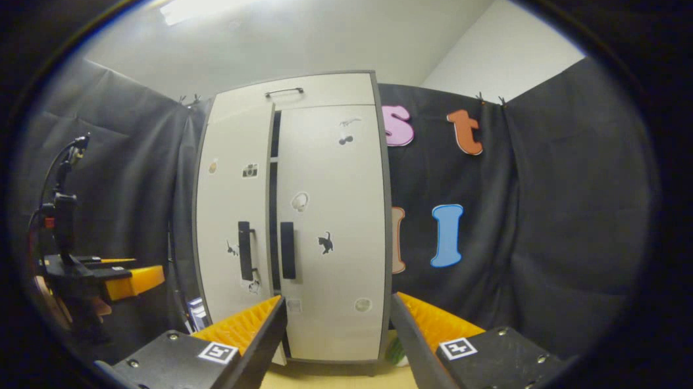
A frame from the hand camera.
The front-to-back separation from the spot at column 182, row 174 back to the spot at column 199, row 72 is 26.5 inches.
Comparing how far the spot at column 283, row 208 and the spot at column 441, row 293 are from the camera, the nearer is the spot at column 283, row 208.
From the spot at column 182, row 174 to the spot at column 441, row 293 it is 56.8 inches.
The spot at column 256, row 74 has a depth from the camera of 73.3 inches.
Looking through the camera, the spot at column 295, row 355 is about 16.2 inches away.
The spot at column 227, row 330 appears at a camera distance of 3.2 inches.
